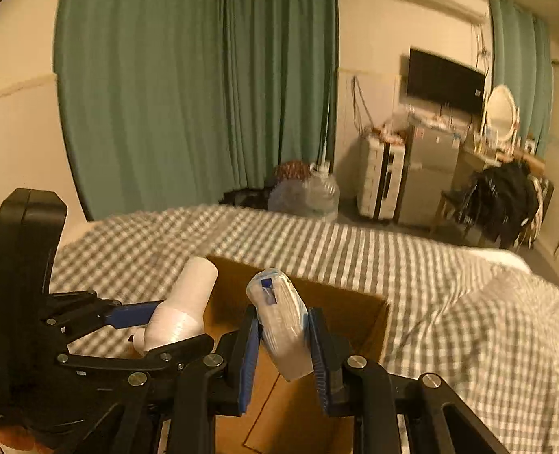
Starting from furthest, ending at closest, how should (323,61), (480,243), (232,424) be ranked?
(323,61), (480,243), (232,424)

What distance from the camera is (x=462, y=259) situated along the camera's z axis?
38.8 cm

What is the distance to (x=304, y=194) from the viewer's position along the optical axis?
1.618 m

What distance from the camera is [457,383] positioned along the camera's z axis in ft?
0.620

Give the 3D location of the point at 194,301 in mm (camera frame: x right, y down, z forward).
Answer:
(-70, 60, 191)

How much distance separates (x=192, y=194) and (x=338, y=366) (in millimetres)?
1659

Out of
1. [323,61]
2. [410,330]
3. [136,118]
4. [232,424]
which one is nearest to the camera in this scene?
[232,424]

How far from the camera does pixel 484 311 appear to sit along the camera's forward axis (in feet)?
0.835

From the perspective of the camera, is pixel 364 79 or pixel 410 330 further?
pixel 364 79

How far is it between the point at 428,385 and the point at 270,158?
7.657 ft

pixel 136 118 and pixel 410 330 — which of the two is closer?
pixel 410 330

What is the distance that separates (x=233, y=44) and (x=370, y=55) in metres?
1.135

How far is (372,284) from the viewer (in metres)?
0.354

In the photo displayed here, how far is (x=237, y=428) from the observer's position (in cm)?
21.4

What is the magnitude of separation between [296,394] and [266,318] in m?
0.201

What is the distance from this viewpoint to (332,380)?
0.069 meters

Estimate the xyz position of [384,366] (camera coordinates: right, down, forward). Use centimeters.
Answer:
(12.9, 16.8, 25.2)

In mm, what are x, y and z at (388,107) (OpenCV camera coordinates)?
(875, -1003, 1757)

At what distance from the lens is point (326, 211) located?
5.342 ft

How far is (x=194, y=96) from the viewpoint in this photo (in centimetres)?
145.8

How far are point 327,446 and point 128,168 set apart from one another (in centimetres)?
120.6

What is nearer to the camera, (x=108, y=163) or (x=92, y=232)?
(x=92, y=232)

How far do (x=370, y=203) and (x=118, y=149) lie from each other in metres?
1.640
